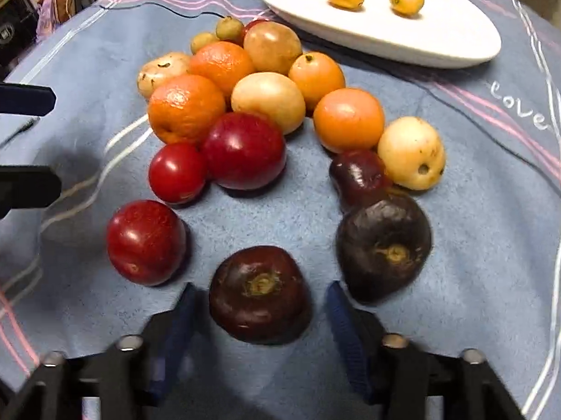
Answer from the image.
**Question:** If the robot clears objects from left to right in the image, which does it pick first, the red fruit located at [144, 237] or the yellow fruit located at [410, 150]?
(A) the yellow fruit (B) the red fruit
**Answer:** B

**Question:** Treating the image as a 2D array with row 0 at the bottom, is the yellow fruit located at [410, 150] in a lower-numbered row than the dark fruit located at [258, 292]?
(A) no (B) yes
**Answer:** A

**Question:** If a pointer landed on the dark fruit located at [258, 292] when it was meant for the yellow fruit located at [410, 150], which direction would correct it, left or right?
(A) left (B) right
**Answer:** B

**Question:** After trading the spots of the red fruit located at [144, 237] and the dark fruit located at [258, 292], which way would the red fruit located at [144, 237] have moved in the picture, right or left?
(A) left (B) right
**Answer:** B

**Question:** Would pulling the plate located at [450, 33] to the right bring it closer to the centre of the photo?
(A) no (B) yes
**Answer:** A

